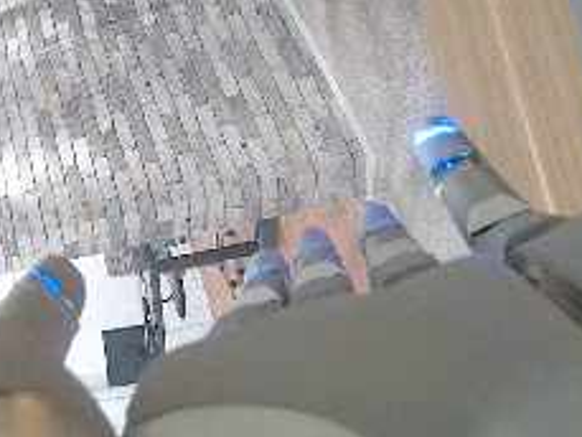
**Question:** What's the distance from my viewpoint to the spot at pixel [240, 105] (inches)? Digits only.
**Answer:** 22.9

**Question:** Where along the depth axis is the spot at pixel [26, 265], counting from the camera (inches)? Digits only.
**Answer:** 24.2

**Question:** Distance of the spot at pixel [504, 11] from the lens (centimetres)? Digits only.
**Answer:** 35.0

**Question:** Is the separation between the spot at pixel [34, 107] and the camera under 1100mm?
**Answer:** yes

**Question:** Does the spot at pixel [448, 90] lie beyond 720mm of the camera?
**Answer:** no

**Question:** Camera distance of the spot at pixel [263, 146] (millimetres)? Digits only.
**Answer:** 588

